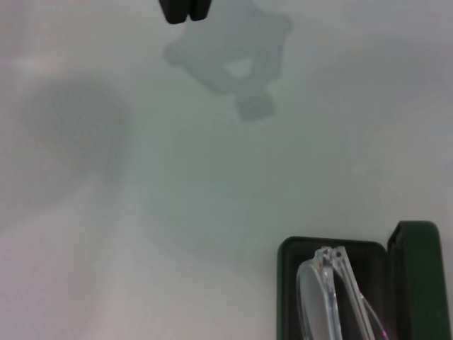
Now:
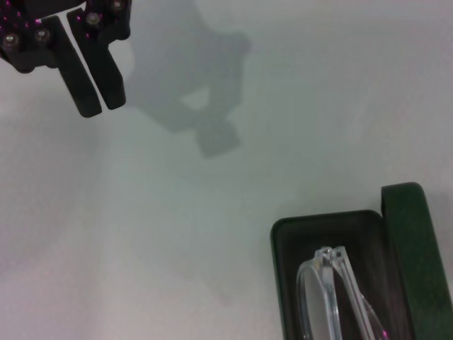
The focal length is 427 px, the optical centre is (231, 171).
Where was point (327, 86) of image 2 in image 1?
[354, 119]
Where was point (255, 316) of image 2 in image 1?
[252, 325]
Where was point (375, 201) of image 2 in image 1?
[383, 236]
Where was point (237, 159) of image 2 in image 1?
[259, 171]
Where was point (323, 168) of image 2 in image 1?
[338, 196]
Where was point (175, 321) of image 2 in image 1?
[175, 316]
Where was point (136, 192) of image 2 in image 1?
[158, 185]
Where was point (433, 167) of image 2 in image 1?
[440, 214]
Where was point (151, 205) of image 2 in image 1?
[170, 200]
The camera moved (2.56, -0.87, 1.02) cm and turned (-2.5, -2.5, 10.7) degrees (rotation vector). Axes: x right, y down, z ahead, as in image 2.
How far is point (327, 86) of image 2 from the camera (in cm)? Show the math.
Match in image 1: (354, 119)
Lens distortion: small
Without the rotation = (354, 119) rotated by (2.5, 2.5, -10.7) degrees = (361, 75)
Shift in x = 361 - 327 = 34 px
Pixels from centre = 361 - 231 = 130 px
Depth = (focal length × move right - pixels from centre × move ahead) / shift = (427 × 2.56 - 130 × 1.02) / 34 = (1093.12 - 132.6) / 34 = 960.52 / 34 = 28.3 cm
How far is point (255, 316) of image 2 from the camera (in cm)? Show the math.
Match in image 1: (252, 325)
Lens distortion: small
Without the rotation = (252, 325) rotated by (2.5, 2.5, -10.7) degrees = (296, 297)
Shift in x = 296 - 255 = 41 px
Pixels from centre = 296 - 231 = 65 px
Depth = (focal length × move right - pixels from centre × move ahead) / shift = (427 × 2.56 - 65 × 1.02) / 41 = (1093.12 - 66.3) / 41 = 1026.82 / 41 = 25.0 cm
